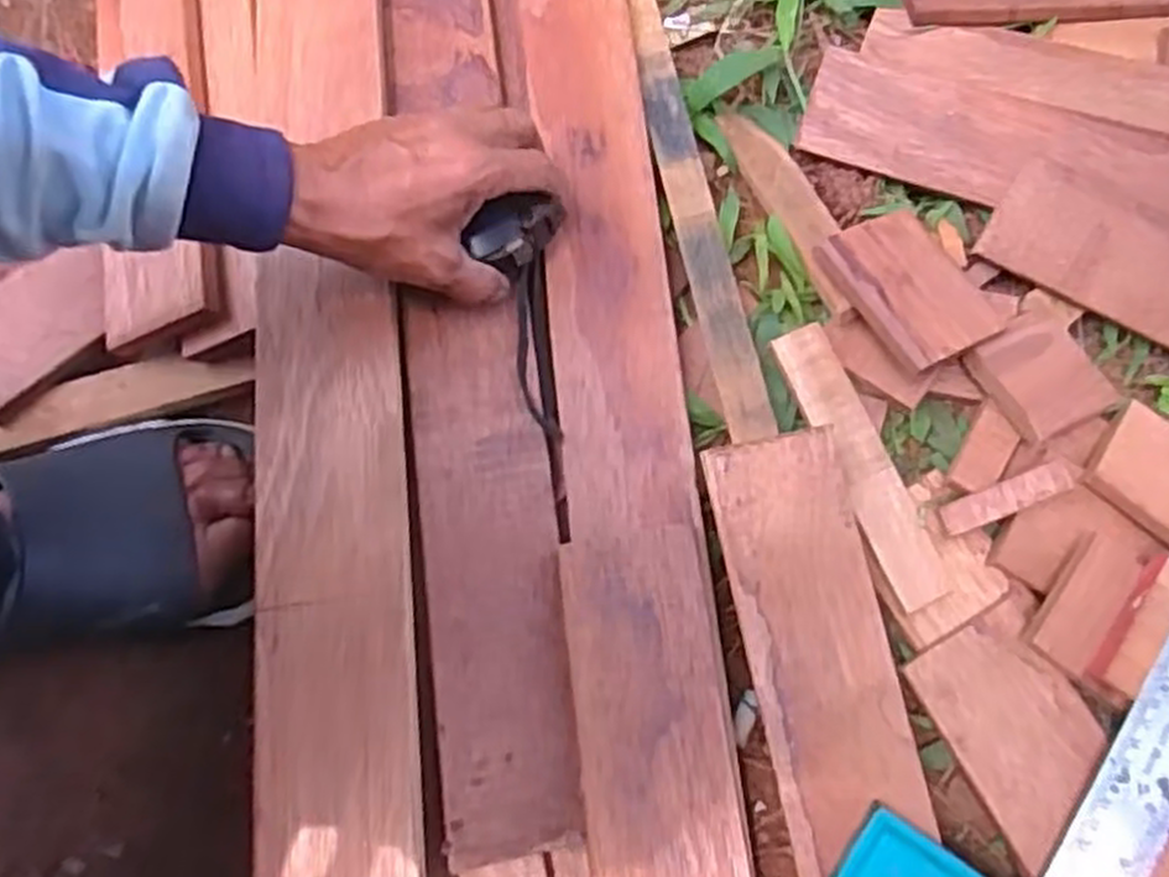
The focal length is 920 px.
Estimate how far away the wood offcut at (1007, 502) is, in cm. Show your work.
Edges: (941, 526), (1073, 471)
Real size: about 7.1 cm
Size in the image = sqrt((1073 - 941)^2 + (526 - 471)^2) = 143 px
Depth = focal length * real size / size in the image = 920 * 7.1 / 143 = 45.7 cm
